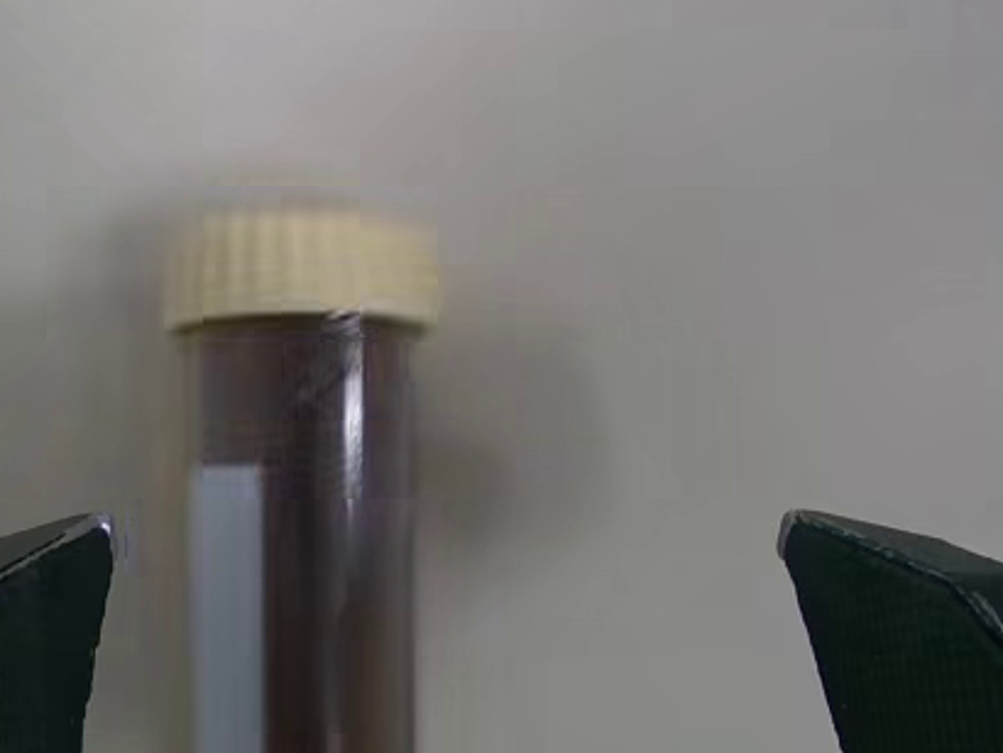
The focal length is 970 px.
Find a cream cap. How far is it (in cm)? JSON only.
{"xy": [270, 262], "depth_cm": 11.4}
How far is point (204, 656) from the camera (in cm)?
12.1
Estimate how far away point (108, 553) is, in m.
0.100
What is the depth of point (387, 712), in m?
0.121
